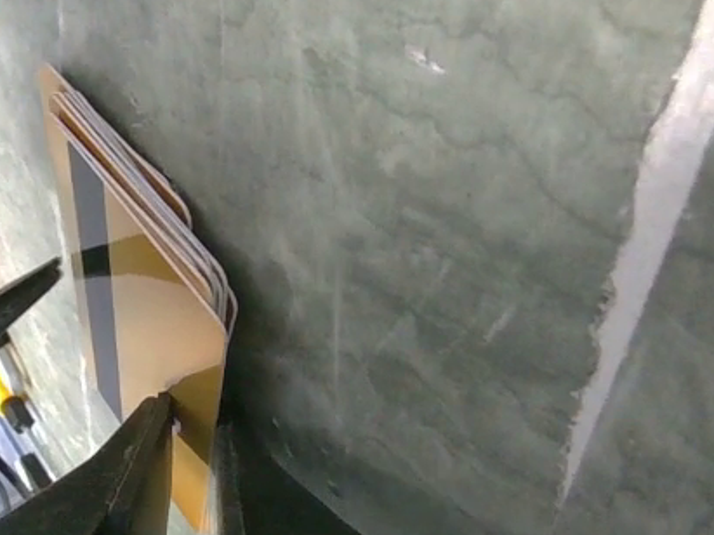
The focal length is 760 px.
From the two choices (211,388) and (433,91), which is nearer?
(433,91)

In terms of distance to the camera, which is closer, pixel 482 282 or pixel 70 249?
pixel 482 282

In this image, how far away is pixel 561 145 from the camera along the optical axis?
65mm

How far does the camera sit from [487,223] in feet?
0.246

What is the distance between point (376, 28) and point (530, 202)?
0.023 m

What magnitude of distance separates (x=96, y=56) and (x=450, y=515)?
96 millimetres

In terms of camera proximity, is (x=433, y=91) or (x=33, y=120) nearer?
(x=433, y=91)

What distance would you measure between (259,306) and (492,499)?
4.7 centimetres

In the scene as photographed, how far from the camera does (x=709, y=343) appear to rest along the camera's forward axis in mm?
62

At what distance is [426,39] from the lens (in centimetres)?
7.1

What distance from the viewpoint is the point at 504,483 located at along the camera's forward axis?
0.089m

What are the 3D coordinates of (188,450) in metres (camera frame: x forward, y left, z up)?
(0.153, 0.036, -0.039)

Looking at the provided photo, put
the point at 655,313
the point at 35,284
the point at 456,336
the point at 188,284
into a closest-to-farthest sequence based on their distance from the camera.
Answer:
the point at 655,313, the point at 456,336, the point at 188,284, the point at 35,284

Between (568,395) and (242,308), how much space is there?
64 mm

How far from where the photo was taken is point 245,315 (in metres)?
0.125

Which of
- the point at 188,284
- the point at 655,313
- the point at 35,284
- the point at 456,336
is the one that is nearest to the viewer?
the point at 655,313

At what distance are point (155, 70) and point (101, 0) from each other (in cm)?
1.7

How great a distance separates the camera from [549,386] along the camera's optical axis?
7.8cm

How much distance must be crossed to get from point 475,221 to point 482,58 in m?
0.016

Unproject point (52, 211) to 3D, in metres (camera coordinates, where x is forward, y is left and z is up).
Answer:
(0.195, 0.082, 0.016)

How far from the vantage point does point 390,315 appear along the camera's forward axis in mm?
93

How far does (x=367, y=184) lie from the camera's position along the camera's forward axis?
0.086 m

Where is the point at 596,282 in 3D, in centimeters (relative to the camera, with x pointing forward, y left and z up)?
(6.8, -2.0, -0.1)
